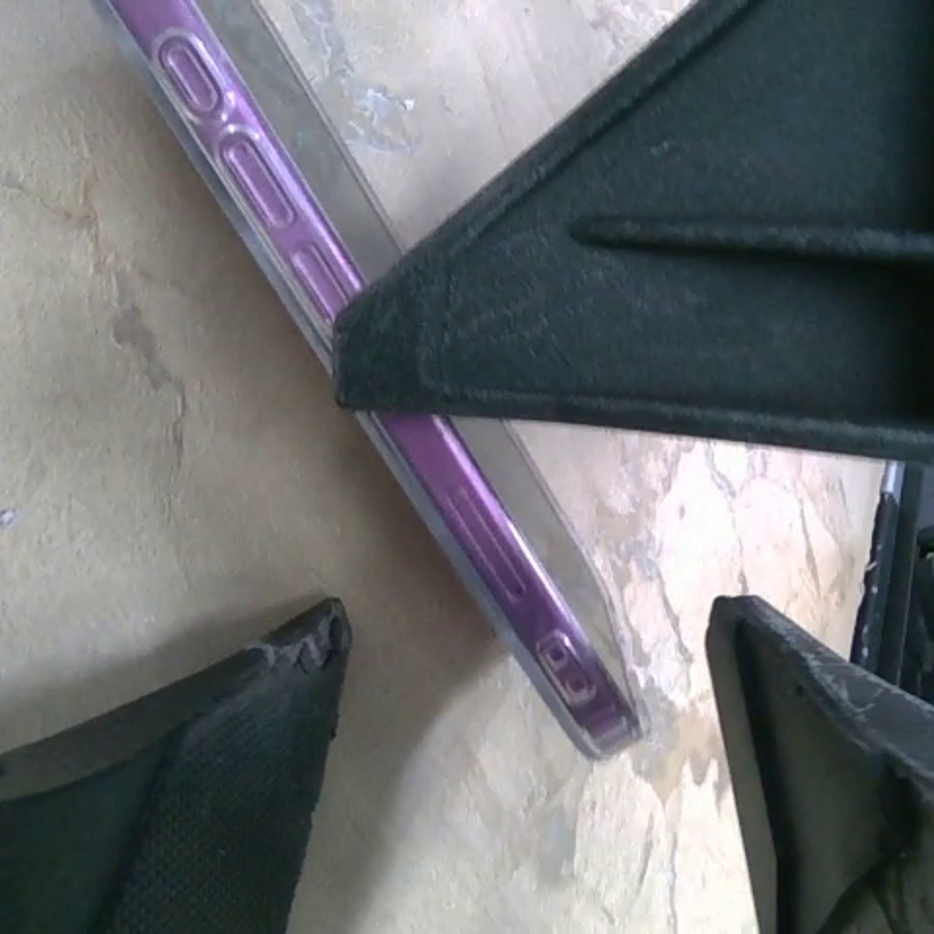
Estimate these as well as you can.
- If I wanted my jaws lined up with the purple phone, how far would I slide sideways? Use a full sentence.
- The lateral offset of the purple phone from the gripper fingertips is 3.8 cm to the left.
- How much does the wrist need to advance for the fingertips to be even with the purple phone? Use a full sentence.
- Ignoring sideways offset, the purple phone is ahead of the fingertips along the approach axis by 2.8 cm.
